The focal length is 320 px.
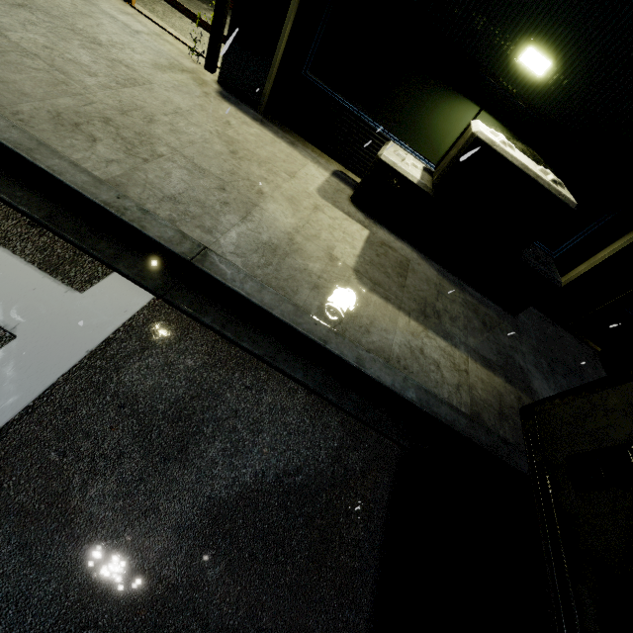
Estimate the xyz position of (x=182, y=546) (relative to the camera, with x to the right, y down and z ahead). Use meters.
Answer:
(-0.93, 1.60, 2.20)

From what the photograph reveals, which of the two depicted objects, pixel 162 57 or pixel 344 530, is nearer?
pixel 344 530

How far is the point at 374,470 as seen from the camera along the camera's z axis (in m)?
3.21

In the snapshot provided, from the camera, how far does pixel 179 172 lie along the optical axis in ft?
13.4

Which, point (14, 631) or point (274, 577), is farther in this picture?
point (274, 577)

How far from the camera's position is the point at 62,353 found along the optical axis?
255 centimetres

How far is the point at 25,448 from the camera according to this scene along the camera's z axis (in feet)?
6.97

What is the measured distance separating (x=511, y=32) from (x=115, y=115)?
577 centimetres

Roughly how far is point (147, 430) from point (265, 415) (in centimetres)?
99

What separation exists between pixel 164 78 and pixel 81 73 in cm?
136

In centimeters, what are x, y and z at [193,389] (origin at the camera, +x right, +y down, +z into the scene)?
(-111, 66, 286)

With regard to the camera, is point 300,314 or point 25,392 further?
point 300,314

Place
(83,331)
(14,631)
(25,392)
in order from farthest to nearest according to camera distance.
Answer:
(83,331) > (25,392) > (14,631)

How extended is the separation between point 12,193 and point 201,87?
4.10 m

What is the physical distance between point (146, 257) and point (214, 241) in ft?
2.38

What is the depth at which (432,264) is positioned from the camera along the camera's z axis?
5.90m

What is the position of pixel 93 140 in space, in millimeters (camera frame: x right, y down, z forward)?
(-2618, -2061, 3715)

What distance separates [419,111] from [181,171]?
4360 millimetres

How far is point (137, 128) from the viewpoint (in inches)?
167

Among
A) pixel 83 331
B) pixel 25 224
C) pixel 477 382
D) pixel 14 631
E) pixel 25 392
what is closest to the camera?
pixel 14 631

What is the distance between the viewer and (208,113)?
5.33 meters

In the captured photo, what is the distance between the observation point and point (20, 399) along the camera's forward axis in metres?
2.26

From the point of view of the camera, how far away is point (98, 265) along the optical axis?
3.13m
